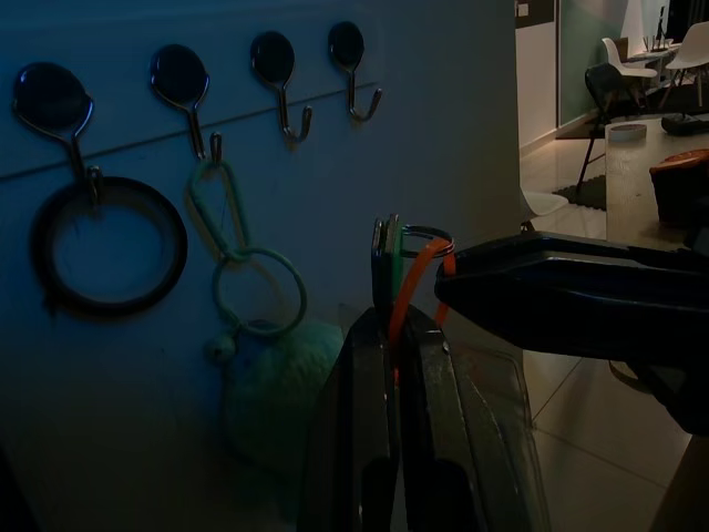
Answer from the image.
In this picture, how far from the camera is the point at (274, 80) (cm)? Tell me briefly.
About 19.4 cm from the camera.

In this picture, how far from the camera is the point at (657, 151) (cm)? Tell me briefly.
About 87.8 cm from the camera.

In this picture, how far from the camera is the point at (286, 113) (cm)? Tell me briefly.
About 20.2 cm from the camera.

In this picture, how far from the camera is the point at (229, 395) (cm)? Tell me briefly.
About 19.5 cm from the camera.

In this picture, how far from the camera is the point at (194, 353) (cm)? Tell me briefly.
About 19.1 cm from the camera.

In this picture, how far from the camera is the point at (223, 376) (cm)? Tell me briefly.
About 20.2 cm from the camera.

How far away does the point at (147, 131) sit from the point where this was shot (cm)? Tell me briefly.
16.3 cm from the camera.

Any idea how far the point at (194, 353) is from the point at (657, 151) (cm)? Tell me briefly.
~100.2 cm

